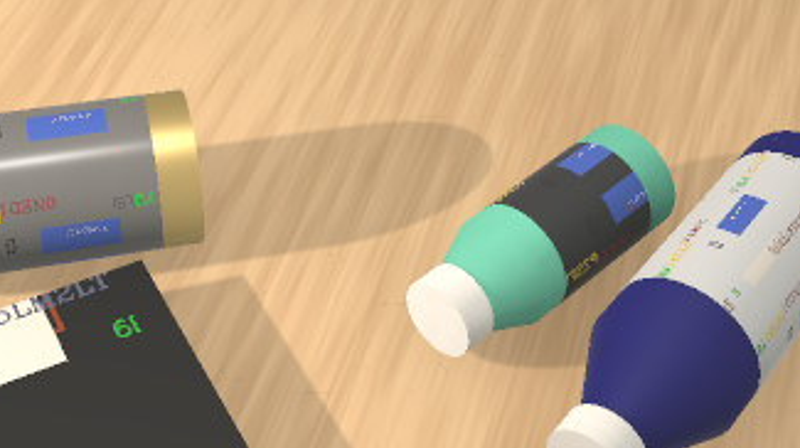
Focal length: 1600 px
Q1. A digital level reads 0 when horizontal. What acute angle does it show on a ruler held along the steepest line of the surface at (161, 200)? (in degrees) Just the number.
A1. 68

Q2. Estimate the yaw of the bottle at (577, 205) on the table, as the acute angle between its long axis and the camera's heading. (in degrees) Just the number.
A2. 42

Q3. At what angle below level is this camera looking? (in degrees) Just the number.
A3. 46

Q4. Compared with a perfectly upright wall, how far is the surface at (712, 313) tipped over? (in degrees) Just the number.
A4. 74

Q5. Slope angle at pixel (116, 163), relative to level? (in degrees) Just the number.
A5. 37

